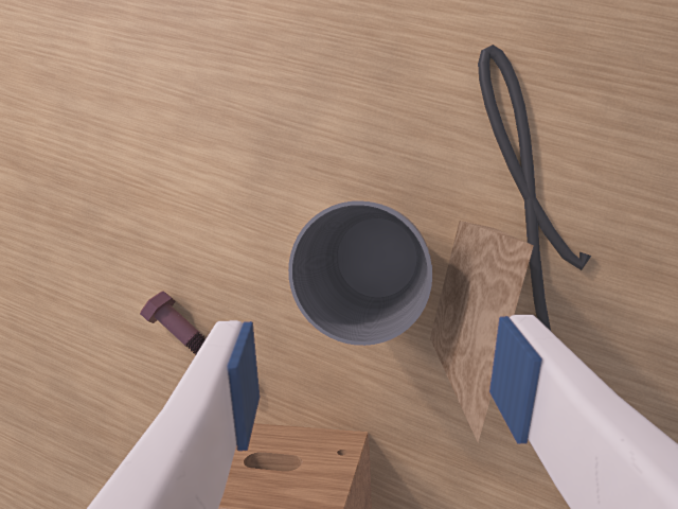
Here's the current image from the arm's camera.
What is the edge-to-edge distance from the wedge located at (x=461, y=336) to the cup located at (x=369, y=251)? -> about 1.2 centimeters
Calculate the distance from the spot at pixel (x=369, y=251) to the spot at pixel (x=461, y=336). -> about 6.0 centimeters
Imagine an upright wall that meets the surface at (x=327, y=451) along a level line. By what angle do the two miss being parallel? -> about 0 degrees
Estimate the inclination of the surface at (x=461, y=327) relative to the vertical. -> about 10 degrees
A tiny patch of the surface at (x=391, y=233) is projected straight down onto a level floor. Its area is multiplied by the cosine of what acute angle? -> about 0 degrees
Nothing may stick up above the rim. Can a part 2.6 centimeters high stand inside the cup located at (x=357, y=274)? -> yes
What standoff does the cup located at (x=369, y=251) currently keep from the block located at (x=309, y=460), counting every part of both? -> about 6.1 centimeters
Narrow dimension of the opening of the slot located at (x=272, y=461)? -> about 1.2 centimeters
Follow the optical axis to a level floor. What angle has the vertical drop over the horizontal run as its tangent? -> about 75 degrees
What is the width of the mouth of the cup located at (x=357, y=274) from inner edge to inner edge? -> about 4.8 centimeters
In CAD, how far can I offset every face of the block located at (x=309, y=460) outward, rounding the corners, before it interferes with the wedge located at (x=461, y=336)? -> about 5.7 centimeters
